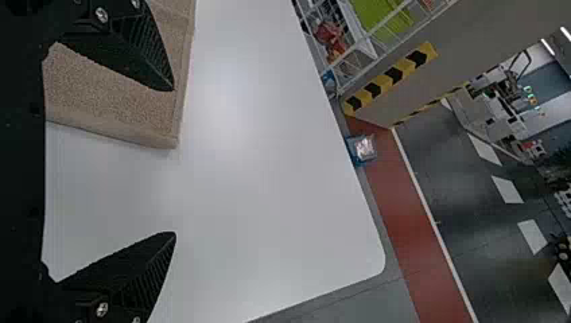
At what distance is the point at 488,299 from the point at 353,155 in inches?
80.76

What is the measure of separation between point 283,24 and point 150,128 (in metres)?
0.408

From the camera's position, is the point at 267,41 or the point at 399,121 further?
the point at 399,121

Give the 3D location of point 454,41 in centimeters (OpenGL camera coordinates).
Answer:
(110.0, 79.8, -193.8)

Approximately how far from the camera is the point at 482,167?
5370mm

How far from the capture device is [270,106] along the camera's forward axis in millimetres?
429

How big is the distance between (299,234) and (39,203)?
27.9 centimetres

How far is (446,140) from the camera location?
4.432m

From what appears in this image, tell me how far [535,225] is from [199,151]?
8.182 metres

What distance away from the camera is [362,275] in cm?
39.0

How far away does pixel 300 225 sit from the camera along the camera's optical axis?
14.10 inches

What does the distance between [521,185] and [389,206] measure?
7549 millimetres

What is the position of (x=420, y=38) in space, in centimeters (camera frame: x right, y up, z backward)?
(86.4, 80.5, -191.6)

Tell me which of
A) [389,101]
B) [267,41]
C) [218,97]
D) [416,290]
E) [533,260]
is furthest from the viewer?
[533,260]

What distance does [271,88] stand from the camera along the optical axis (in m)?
0.455

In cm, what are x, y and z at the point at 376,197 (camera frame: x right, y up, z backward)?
(64.2, -27.4, -217.1)

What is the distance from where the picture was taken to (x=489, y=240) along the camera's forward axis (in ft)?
11.862

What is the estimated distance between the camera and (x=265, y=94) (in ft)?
1.433

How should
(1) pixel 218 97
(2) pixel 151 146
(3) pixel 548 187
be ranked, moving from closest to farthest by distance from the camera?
1. (2) pixel 151 146
2. (1) pixel 218 97
3. (3) pixel 548 187

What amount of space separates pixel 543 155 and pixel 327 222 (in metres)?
13.583

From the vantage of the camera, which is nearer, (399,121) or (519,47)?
(519,47)

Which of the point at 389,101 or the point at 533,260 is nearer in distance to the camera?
the point at 389,101

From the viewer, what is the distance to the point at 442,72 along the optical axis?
2.230 metres
